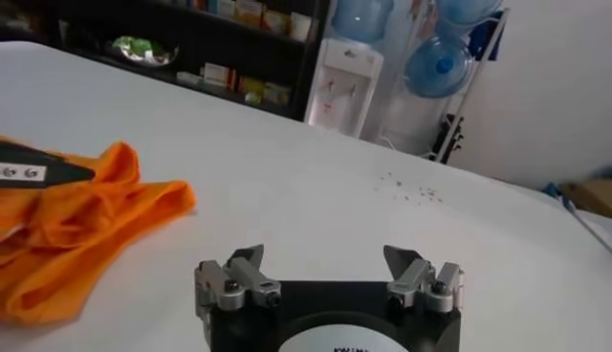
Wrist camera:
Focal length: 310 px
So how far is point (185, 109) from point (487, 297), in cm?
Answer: 55.8 cm
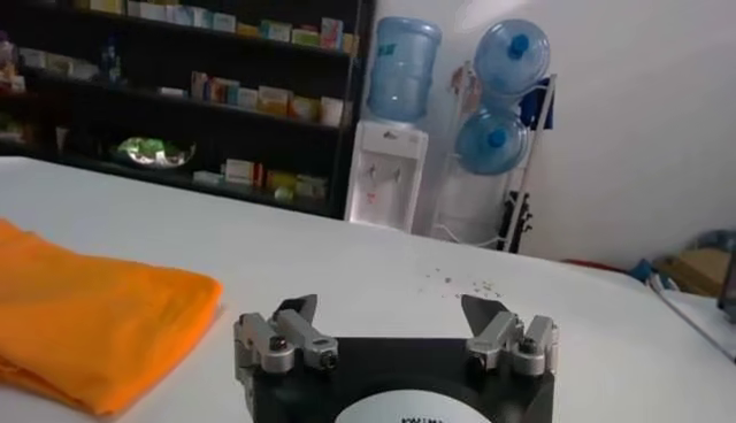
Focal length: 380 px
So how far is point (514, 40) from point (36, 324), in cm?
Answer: 140.8 cm
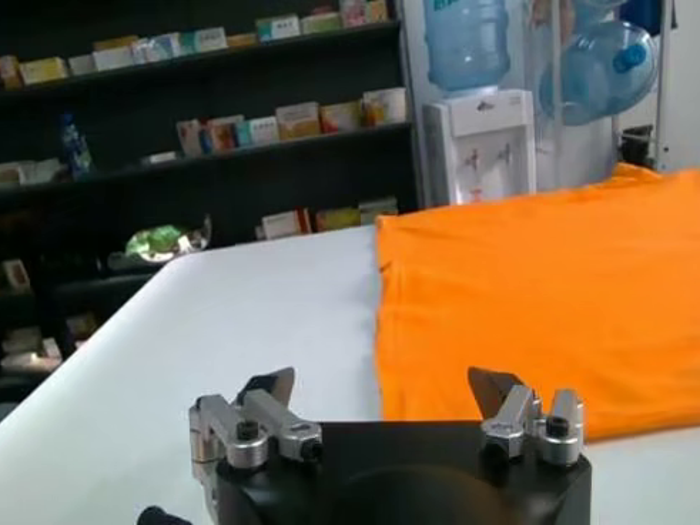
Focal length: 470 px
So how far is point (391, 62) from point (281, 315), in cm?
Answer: 156.8 cm
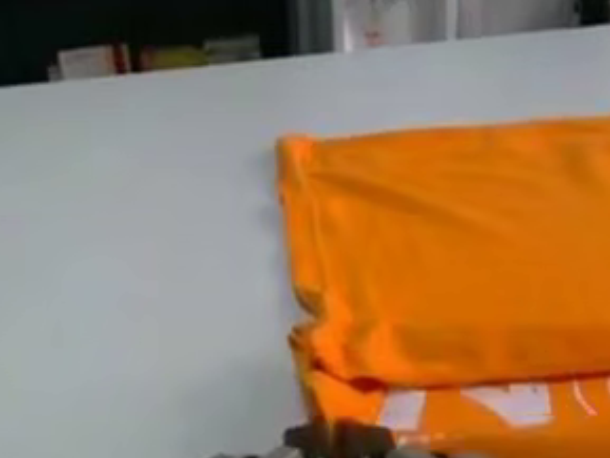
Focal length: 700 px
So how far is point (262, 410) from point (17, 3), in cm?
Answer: 184.9 cm
